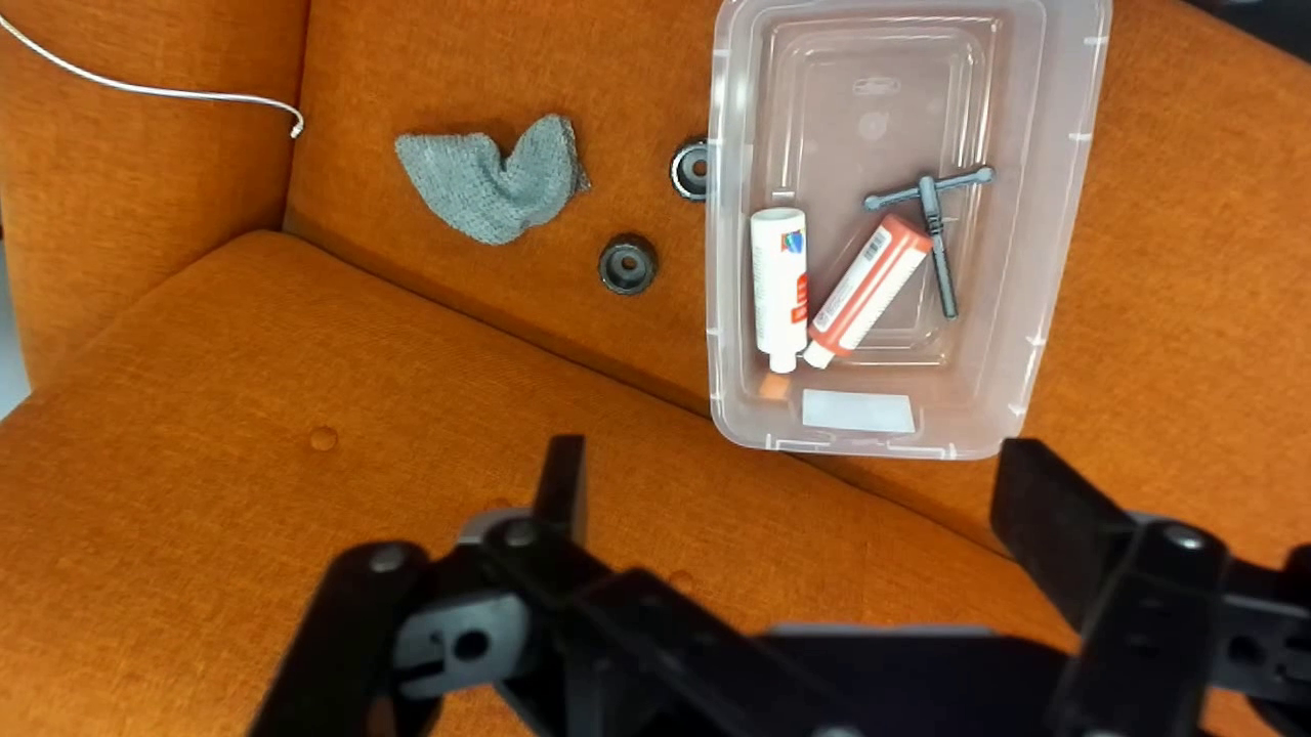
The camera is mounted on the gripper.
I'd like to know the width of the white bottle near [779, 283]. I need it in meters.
approx. 0.053 m

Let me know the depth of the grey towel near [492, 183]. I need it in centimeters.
approx. 72.1 cm

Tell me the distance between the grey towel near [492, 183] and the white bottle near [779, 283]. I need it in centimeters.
approx. 29.5 cm

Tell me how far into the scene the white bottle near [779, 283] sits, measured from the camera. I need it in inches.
approx. 29.1 in

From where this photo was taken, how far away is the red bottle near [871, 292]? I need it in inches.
approx. 28.5 in

